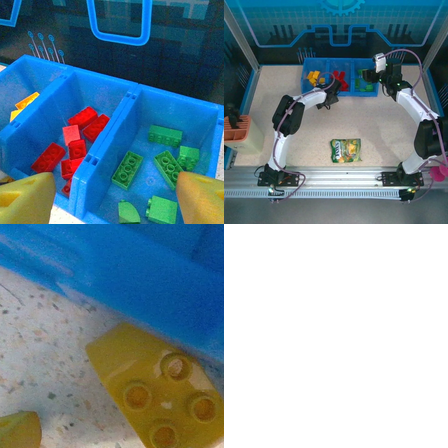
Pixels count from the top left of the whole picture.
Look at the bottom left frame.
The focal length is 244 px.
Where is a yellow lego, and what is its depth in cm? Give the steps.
Pixel: (163, 408)
Endpoints: (123, 414), (198, 364)
Apparent span = sqrt((198 - 123)^2 + (414 - 364)^2) = 90 px
True span: about 3.1 cm
Depth = focal length * true span / apparent span = 244 * 3.1 / 90 = 8.4 cm
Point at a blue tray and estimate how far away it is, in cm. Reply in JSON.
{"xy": [184, 280], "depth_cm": 4.6}
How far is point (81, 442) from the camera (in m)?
0.100
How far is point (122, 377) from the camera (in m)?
0.085
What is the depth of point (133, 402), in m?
0.084
